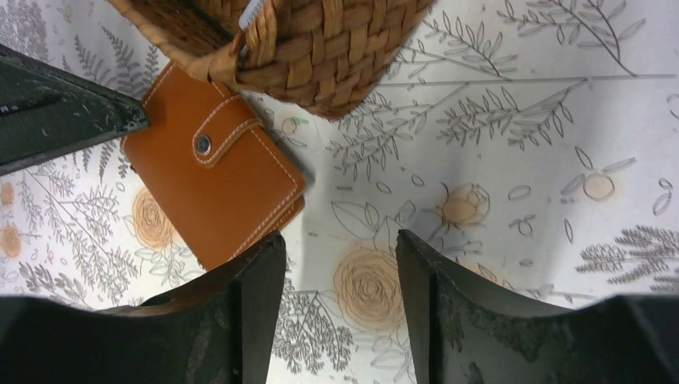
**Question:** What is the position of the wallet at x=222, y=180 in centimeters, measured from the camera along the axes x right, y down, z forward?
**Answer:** [-6.0, -0.8, 17.2]

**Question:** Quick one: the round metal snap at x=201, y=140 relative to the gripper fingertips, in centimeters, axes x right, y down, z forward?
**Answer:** [-7.0, -4.6, 2.4]

